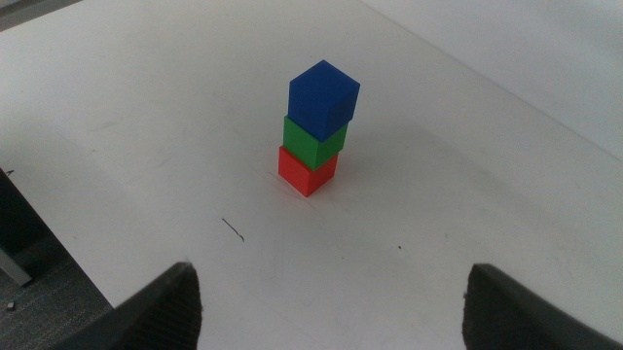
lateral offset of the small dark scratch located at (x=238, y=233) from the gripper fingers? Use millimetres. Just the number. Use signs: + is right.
-86

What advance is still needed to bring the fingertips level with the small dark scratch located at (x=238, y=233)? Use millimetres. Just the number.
330

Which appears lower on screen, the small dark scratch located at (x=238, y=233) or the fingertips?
the fingertips

